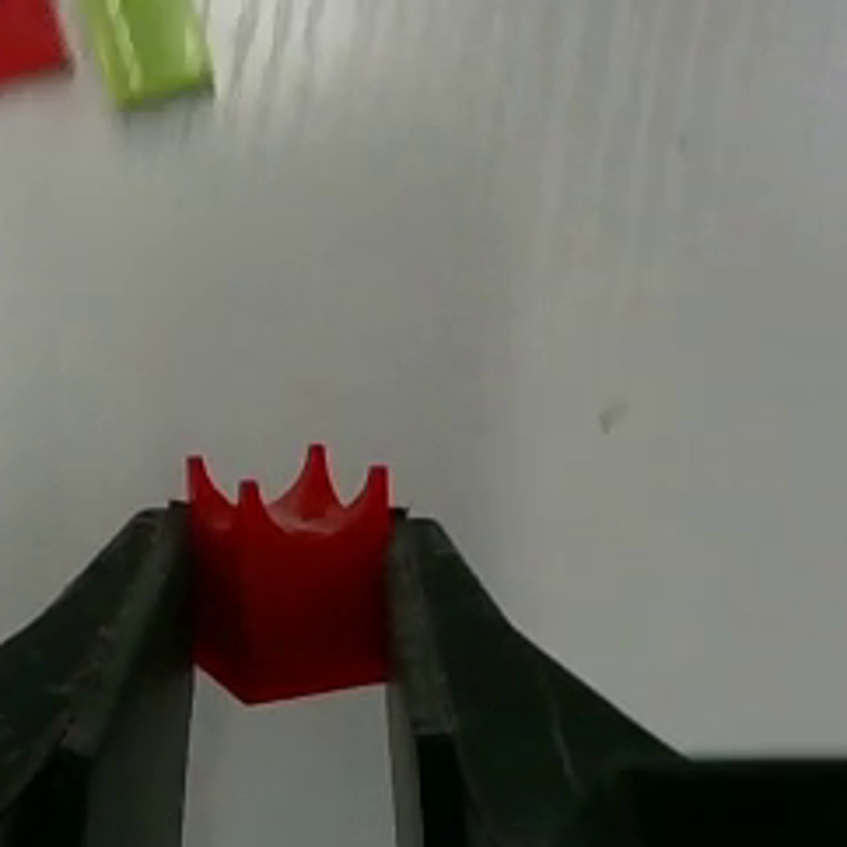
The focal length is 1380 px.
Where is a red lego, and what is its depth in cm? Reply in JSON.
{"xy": [288, 572], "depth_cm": 14.0}
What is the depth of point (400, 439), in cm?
18.3
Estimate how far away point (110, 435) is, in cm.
18.0
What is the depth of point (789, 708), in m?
0.191
